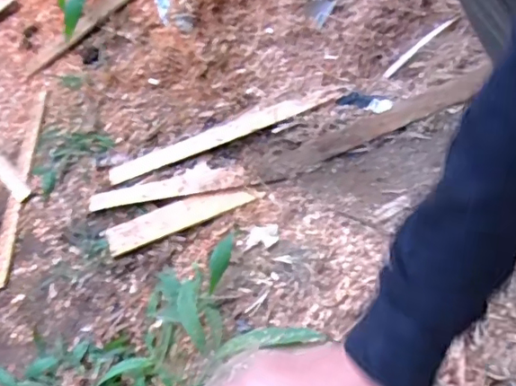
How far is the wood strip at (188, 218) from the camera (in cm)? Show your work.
Edge pixels: (108, 248), (254, 191)
Real size ≈ 23.0 cm
Apparent size = sqrt((254 - 108)^2 + (248 - 191)^2) = 157 px
Focal length ≈ 560 px
Distance = focal length * real size / apparent size = 560 * 23.0 / 157 = 82.0 cm
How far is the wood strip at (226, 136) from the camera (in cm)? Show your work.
Edge pixels: (109, 178), (338, 88)
Real size ≈ 39.4 cm
Apparent size = sqrt((338 - 109)^2 + (178 - 88)^2) = 246 px
Distance = focal length * real size / apparent size = 560 * 39.4 / 246 = 89.7 cm
